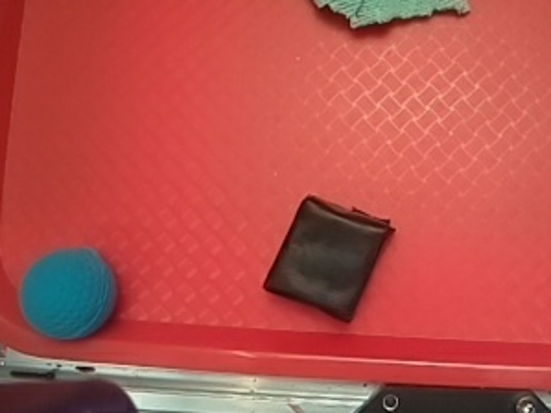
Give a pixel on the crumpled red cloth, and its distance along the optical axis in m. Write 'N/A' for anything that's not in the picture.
N/A
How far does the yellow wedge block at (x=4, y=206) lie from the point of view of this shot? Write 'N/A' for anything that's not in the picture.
N/A
Give the depth of the ball at (x=72, y=294) relative to the camera. Write 'N/A' for anything that's not in the picture.
Measured from the camera, the ball at (x=72, y=294) is 0.284 m away.
